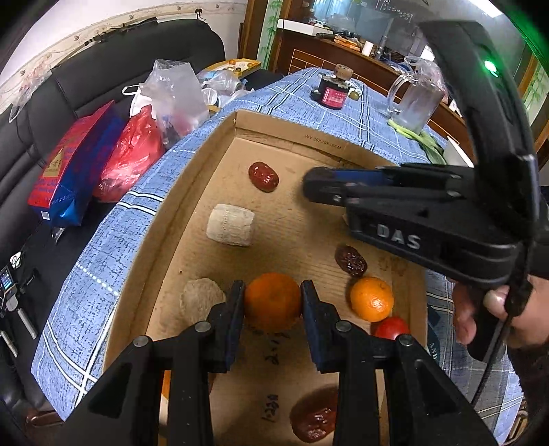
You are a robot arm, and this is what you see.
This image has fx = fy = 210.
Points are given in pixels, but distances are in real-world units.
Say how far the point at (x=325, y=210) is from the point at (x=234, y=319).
143 mm
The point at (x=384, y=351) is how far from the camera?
63 mm
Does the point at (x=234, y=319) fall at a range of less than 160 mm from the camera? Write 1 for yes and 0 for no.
1
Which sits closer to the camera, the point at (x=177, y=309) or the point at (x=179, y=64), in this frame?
the point at (x=177, y=309)
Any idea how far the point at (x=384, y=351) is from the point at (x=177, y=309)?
125 mm
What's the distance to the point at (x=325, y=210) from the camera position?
196 mm
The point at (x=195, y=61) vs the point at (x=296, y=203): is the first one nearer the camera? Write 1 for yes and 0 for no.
0
